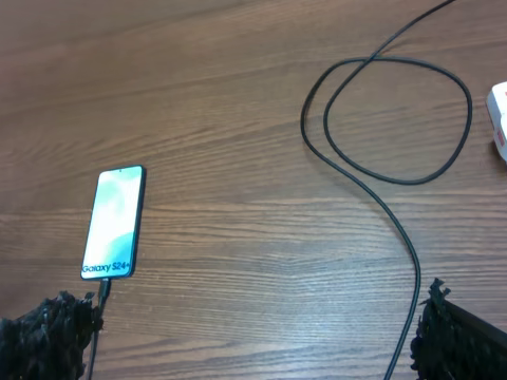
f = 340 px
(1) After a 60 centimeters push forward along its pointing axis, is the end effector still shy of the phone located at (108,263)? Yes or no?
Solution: no
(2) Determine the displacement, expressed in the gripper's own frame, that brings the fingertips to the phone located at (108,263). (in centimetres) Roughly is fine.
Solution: 19 centimeters left, 20 centimeters down, 29 centimeters forward
